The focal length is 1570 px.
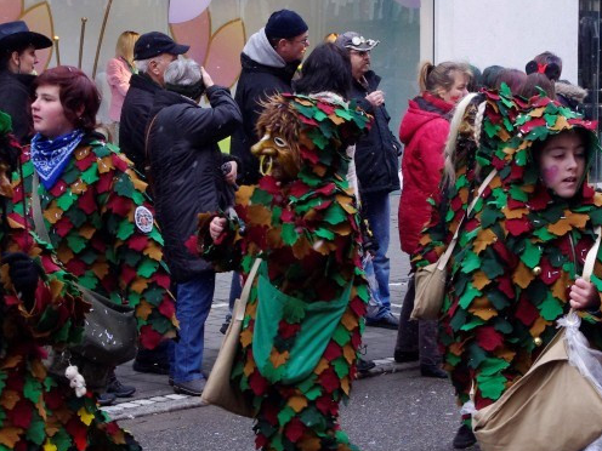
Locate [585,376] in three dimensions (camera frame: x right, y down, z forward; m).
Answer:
(0.81, 0.43, 4.48)

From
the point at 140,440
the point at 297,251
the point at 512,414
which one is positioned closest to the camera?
the point at 512,414

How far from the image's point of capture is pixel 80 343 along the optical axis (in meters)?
5.95

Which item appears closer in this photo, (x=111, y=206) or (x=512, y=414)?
(x=512, y=414)

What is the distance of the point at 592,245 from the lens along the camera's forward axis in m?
4.73

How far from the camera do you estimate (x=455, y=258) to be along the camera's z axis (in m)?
5.01

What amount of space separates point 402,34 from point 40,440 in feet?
45.4

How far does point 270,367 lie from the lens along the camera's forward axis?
18.6 feet

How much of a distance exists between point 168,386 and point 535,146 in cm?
480

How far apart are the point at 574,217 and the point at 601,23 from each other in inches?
635

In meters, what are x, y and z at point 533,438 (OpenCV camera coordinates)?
(0.66, 0.60, 4.45)

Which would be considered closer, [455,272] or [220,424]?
[455,272]

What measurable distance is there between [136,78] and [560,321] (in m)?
5.24

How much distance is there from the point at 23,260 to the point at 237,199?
1450mm

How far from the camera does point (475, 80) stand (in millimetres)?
10158

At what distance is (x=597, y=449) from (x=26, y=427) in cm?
168

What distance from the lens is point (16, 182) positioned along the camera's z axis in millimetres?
4947

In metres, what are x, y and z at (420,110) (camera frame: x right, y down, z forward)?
(0.75, -0.72, 9.89)

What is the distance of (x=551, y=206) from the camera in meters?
4.82

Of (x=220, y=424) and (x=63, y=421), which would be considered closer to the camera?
(x=63, y=421)

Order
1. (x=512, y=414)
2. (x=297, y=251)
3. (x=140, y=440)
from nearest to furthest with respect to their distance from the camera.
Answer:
(x=512, y=414)
(x=297, y=251)
(x=140, y=440)

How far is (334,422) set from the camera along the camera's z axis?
577 centimetres

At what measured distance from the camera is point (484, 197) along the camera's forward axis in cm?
679
